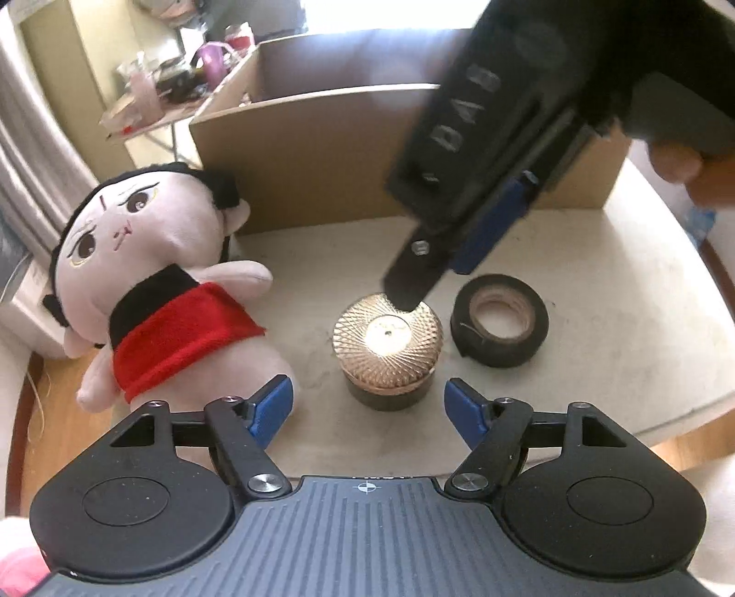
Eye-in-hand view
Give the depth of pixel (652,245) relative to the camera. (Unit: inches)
10.8 in.
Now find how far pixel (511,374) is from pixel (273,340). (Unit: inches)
6.6 in.
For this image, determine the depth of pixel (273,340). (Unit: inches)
9.7 in.
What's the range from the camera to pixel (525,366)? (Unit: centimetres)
21.8 cm.
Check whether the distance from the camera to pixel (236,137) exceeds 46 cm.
No.
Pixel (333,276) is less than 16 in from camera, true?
Yes.
